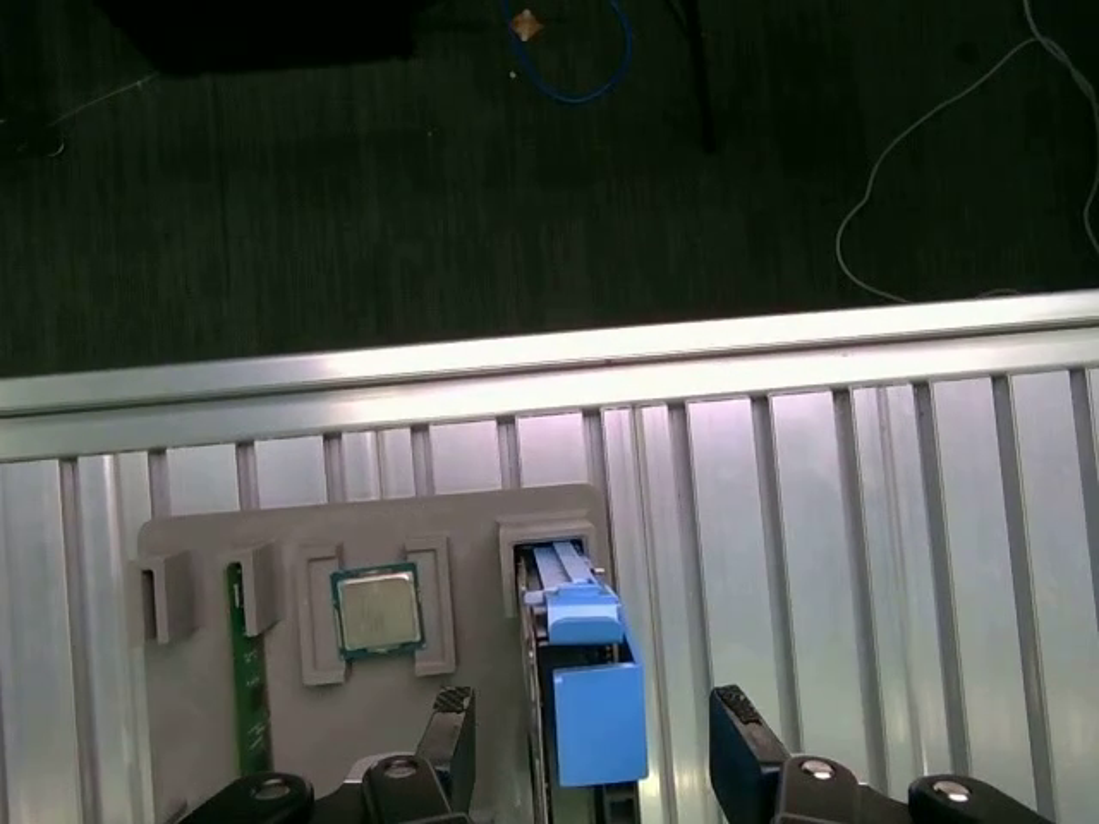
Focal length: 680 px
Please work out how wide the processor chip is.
34 millimeters
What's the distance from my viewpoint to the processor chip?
285 millimeters
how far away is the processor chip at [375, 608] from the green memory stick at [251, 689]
60 millimeters
